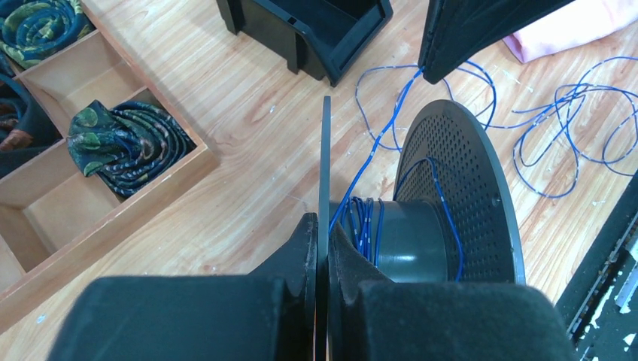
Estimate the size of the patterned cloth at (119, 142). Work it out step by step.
Actual size ≈ 8.4 cm
Edge pixels: (82, 171), (163, 110)
Size in the image = √((163 − 82)² + (171 − 110)²) = 101 px
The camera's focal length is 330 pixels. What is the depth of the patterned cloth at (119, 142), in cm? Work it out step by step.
Distance = focal length × actual size ÷ size in the image = 330 × 8.4 ÷ 101 = 27.4 cm
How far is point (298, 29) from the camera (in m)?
0.299
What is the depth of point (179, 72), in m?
0.367
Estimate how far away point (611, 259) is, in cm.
34.0
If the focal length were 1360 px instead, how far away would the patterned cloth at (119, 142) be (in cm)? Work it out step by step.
Distance = focal length × actual size ÷ size in the image = 1360 × 8.4 ÷ 101 = 113.1 cm
